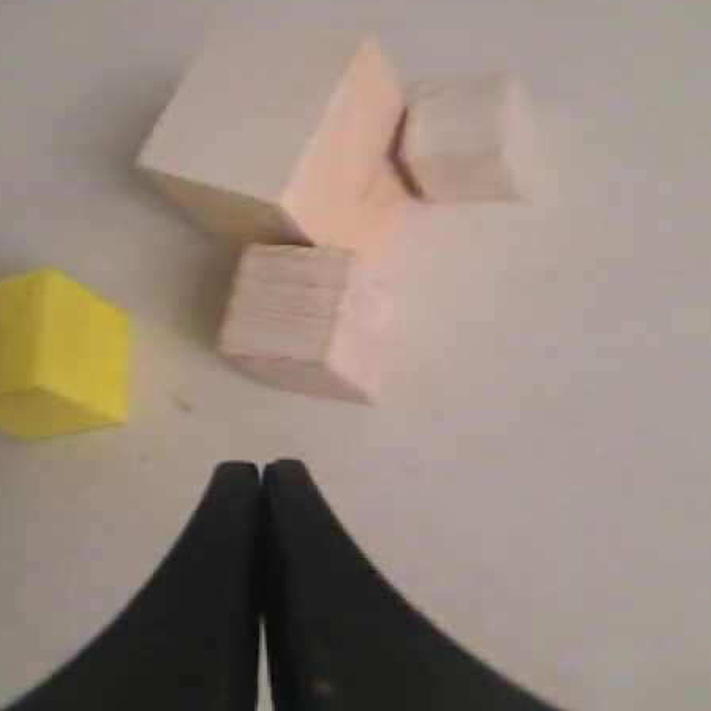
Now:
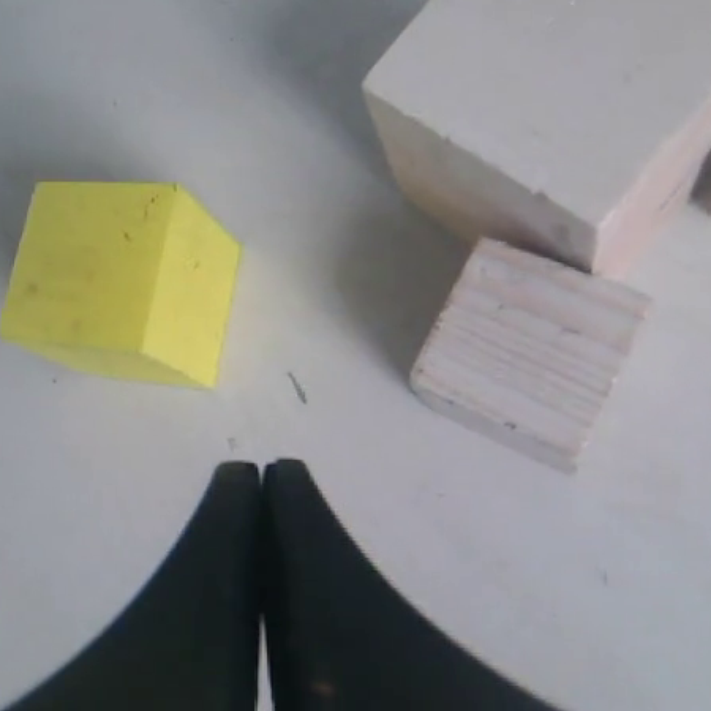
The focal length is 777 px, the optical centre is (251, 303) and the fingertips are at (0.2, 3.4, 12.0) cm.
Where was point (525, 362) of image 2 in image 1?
[285, 314]
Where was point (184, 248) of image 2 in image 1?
[63, 312]
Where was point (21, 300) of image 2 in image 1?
out of view
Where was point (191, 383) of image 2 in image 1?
[104, 419]
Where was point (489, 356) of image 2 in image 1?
[262, 318]
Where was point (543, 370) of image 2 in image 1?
[296, 316]
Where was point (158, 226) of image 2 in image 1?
[37, 297]
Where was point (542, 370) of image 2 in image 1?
[296, 316]
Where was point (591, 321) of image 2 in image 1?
[320, 275]
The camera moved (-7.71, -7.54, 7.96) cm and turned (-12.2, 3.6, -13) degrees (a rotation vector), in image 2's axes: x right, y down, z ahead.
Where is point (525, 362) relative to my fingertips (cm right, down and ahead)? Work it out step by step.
Same point in image 1: (285, 314)
Lens distortion: small
Corrected for the turn = (285, 314) rotated by (12.2, -3.6, 13) degrees = (252, 150)
Shift in x = 252 - 525 = -273 px
Pixels from centre = 252 - 251 = 1 px
Depth = (focal length × move right - pixels from centre × move ahead) / shift = (777 × (-7.71) - 1 × 7.96) / (-273) = (-5990.67 - 7.96) / (-273) = -5998.63 / (-273) = 22.0 cm
Right of the camera = (x - centre x) × depth / focal length = (525 - 251) × 22.0 / 777 = 7.8 cm
Down from the camera = (y - centre y) × depth / focal length = (362 - 303) × 22.0 / 777 = 1.7 cm
From the fingertips = (right, down, depth) - fingertips = (7.8, 1.7, 22.0) - (0.2, 3.4, 12.0) = (7.6, -1.7, 10.0) cm
Between the fingers? no
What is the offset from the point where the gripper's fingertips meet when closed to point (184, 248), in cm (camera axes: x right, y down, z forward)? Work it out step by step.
Same point in image 1: (63, 312)
Lens distortion: small
Corrected for the turn = (63, 312) rotated by (12.2, -3.6, 13) degrees = (27, 94)
Shift in x = 27 - 184 = -157 px
Pixels from centre = 27 - 251 = -224 px
Depth = (focal length × move right - pixels from centre × move ahead) / shift = (777 × (-7.71) - (-224) × 7.96) / (-157) = (-5990.67 - (-1783.04)) / (-157) = -4207.63 / (-157) = 26.8 cm
Right of the camera = (x - centre x) × depth / focal length = (184 - 251) × 26.8 / 777 = -2.3 cm
Down from the camera = (y - centre y) × depth / focal length = (248 - 303) × 26.8 / 777 = -1.9 cm
From the fingertips = (right, down, depth) - fingertips = (-2.3, -1.9, 26.8) - (0.2, 3.4, 12.0) = (-2.5, -5.3, 14.8) cm
Between the fingers? no
